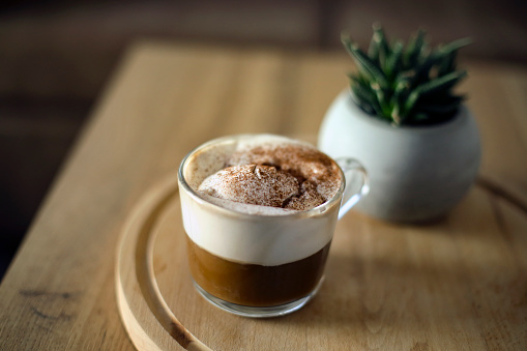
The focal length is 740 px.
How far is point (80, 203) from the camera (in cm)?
50.8
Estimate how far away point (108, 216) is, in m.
0.50
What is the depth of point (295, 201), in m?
0.40
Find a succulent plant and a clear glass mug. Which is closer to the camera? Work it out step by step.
Succulent plant: at (406, 79), depth: about 46.8 cm
Clear glass mug: at (261, 242), depth: about 38.0 cm
Depths: 38.0 < 46.8
Closer: clear glass mug
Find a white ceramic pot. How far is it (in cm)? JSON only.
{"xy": [405, 161], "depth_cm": 46.9}
